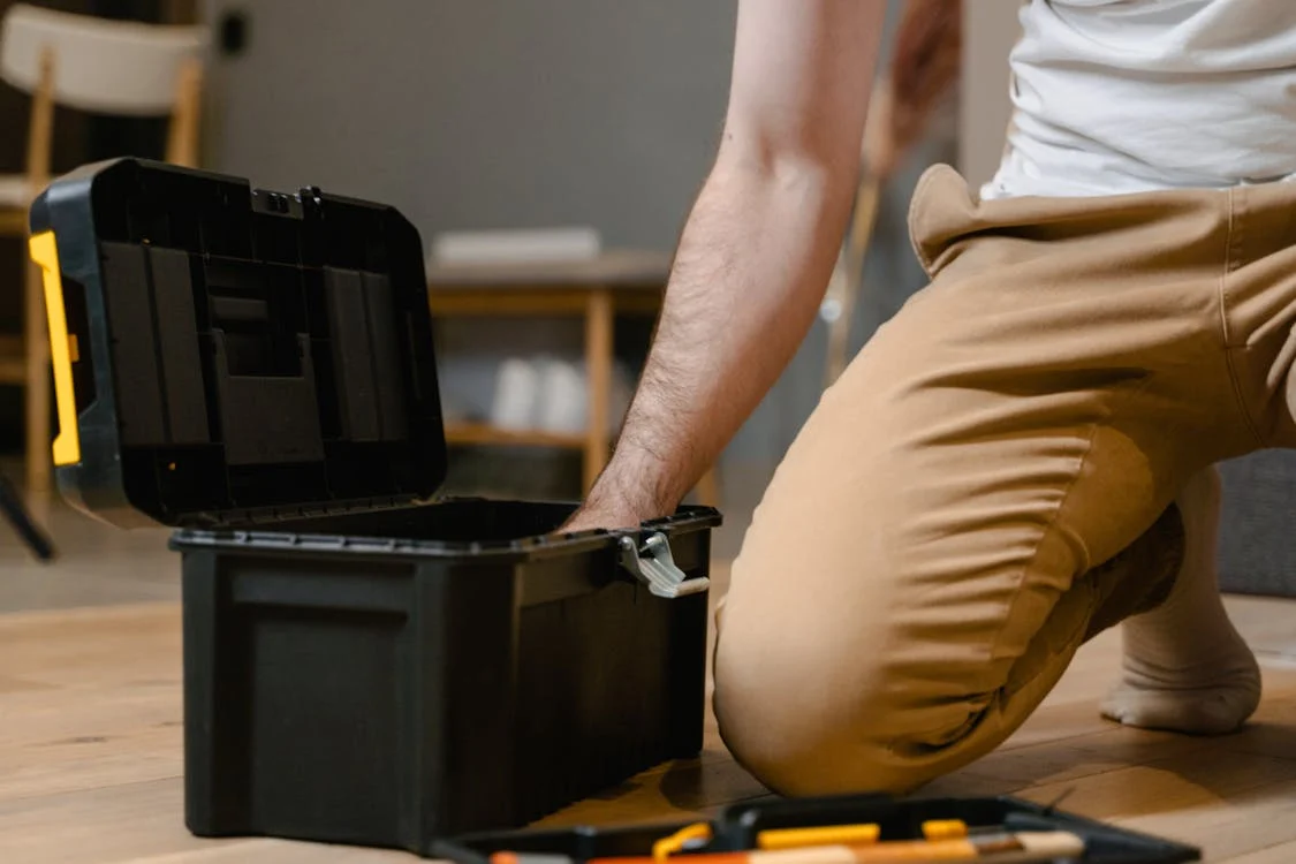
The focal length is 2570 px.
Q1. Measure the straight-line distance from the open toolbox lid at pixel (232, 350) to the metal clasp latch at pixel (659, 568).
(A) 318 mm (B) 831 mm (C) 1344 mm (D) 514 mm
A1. A

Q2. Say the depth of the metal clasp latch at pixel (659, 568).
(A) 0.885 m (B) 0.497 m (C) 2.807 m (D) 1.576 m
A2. D

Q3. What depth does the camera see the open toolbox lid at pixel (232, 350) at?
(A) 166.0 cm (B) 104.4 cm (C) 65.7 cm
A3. A

